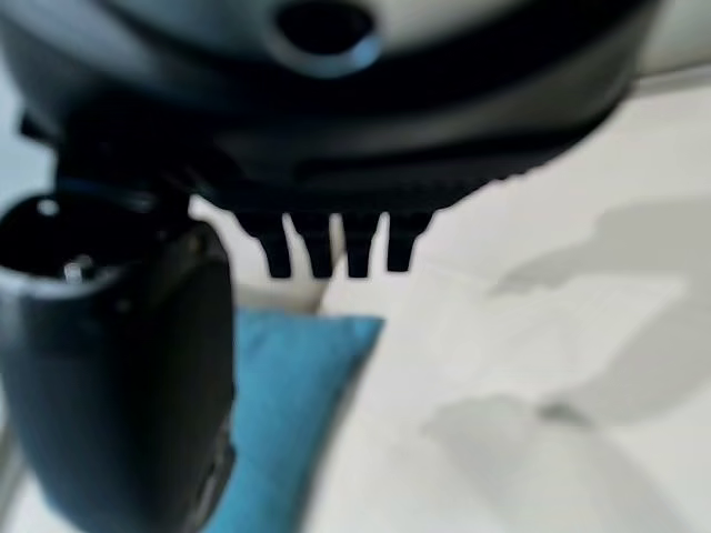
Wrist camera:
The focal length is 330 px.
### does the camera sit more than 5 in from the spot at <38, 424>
No

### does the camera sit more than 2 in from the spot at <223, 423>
Yes

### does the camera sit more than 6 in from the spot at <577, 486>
Yes

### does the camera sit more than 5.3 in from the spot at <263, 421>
Yes

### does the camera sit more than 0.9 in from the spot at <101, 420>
Yes

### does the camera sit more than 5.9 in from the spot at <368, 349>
Yes

